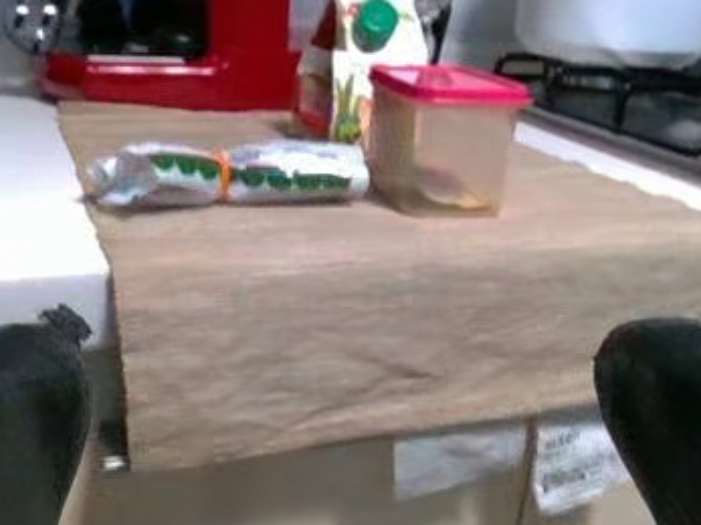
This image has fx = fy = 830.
What is the distance between the camera and the point at 93,265?
Answer: ~34.2 centimetres
what is distance of the point at 671,21 to the camera
Answer: ~77.3 centimetres
Please report the distance between the lens and the green cap.
Answer: ~54.7 centimetres
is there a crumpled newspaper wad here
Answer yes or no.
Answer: no
